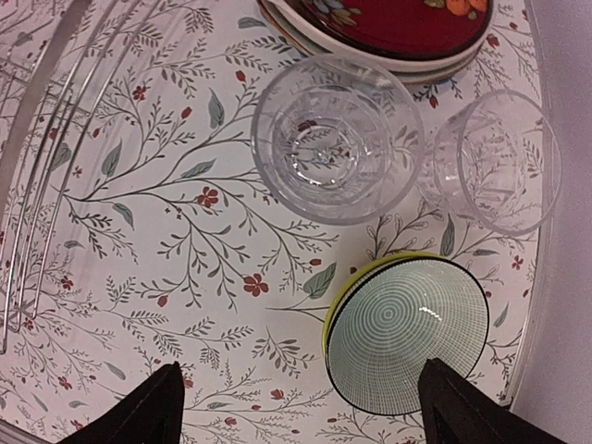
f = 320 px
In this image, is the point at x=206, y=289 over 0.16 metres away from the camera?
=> Yes.
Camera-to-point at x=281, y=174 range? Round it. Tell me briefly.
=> Maybe 0.23 metres.
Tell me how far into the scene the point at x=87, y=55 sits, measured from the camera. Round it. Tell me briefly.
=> Around 0.21 metres.
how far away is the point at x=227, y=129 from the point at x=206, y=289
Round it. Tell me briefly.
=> Best guess: 0.12 metres.
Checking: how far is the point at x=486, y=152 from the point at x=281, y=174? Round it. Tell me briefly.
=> That's roughly 0.17 metres.
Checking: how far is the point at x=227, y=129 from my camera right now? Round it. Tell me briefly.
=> 0.23 metres.
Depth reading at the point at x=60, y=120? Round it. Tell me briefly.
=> Its depth is about 0.22 metres.
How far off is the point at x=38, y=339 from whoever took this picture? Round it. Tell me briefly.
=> About 0.24 metres from the camera.
